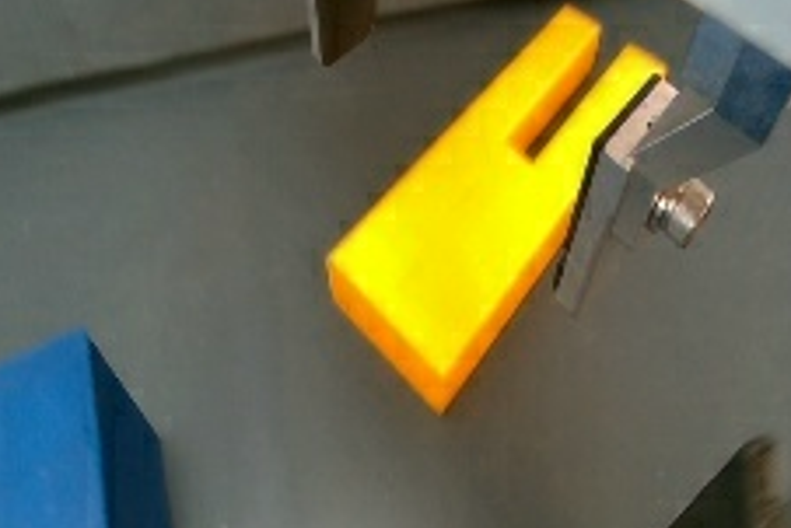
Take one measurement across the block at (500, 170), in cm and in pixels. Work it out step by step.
Actual size: about 15.2 cm
Edges: (378, 344), (600, 30)
Apparent size = sqrt((600 - 378)^2 + (344 - 30)^2) = 385 px
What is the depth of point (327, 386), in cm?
18.5
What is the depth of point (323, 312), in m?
0.199
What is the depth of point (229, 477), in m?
0.170
